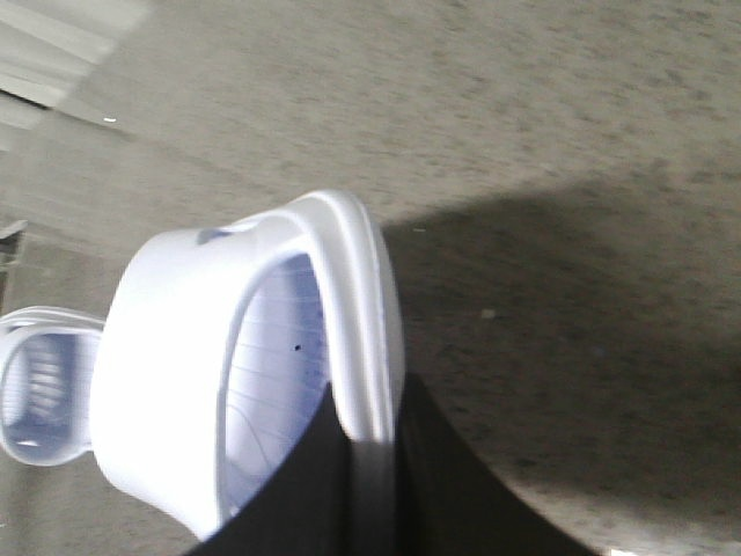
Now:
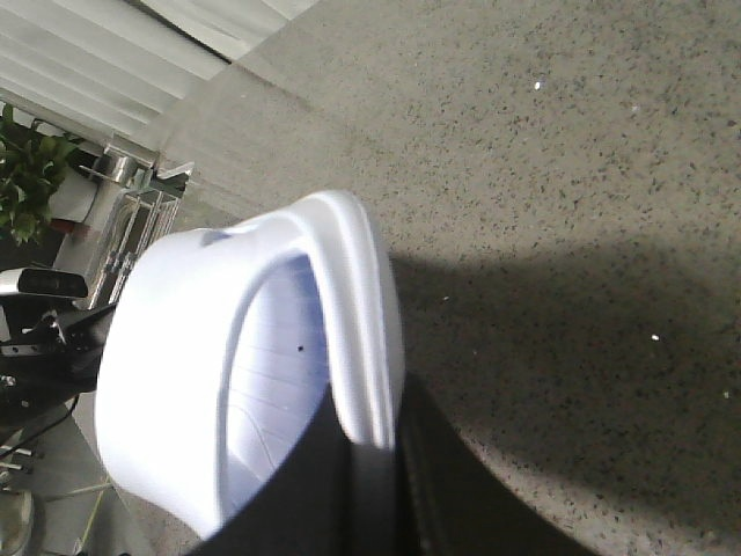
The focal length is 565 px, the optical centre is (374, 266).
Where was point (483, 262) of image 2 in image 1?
hidden
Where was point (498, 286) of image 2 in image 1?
hidden
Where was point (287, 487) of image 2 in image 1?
on the gripper
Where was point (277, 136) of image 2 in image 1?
[97, 188]
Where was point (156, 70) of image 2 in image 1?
out of view
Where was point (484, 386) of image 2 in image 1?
hidden
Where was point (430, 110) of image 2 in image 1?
[222, 157]
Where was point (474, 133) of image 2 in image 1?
[257, 180]
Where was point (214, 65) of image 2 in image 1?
[35, 114]
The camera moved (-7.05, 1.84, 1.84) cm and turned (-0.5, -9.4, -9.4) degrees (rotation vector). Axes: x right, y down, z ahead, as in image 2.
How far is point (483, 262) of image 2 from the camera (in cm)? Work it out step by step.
Same point in image 1: hidden, so can't triangulate
Depth by eye ≈ 32.4 cm
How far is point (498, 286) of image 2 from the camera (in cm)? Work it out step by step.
Same point in image 1: hidden, so can't triangulate
Depth by eye ≈ 30.8 cm
